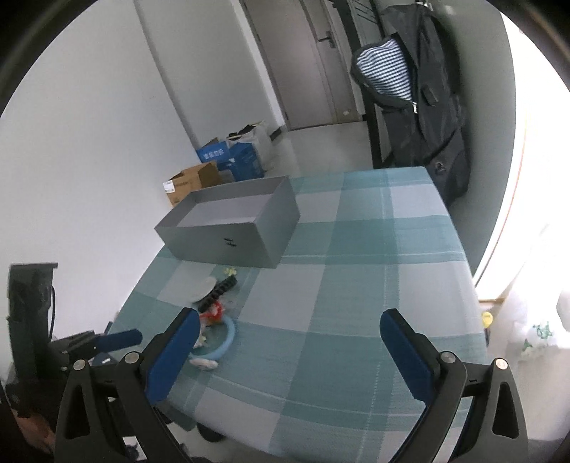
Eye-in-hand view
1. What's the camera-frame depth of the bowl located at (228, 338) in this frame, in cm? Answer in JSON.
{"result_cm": 17.4}
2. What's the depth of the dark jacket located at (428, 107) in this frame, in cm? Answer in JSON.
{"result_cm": 27.5}
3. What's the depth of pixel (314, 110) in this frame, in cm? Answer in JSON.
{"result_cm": 210.5}
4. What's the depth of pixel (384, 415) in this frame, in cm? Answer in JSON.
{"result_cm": 10.2}
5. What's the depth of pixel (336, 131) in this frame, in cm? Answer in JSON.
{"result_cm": 189.6}
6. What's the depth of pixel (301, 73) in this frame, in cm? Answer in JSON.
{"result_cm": 180.7}
